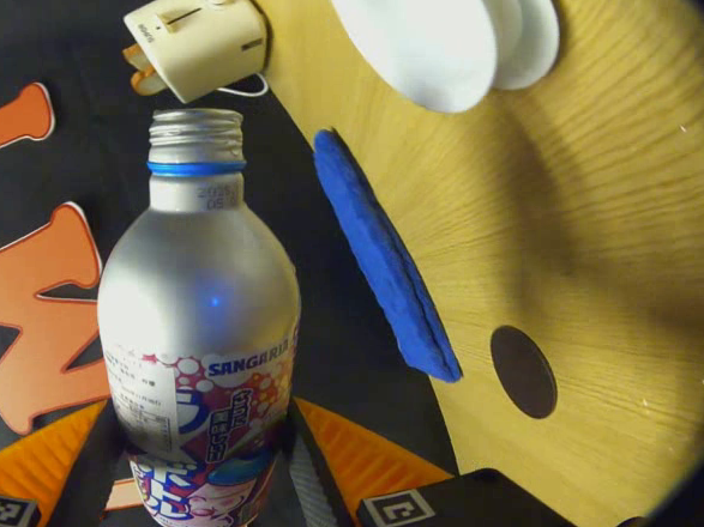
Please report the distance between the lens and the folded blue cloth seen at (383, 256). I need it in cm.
It's 41.1 cm away.
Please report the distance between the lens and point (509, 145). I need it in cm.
It's 18.4 cm away.
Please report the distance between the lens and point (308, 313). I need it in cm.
It's 54.6 cm away.
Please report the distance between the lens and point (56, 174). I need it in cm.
It's 44.8 cm away.
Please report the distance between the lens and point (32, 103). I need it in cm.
It's 39.2 cm away.
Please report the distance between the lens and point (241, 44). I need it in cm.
It's 39.2 cm away.
